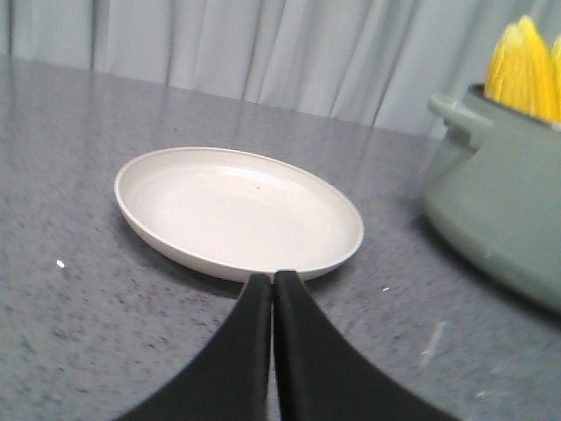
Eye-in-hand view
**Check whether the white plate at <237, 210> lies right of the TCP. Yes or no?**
no

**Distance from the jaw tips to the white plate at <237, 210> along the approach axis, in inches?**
Around 9.2 inches to go.

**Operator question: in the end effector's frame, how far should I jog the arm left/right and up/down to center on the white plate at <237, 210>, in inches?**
The gripper should go 0.9 inches left and 3.0 inches down.

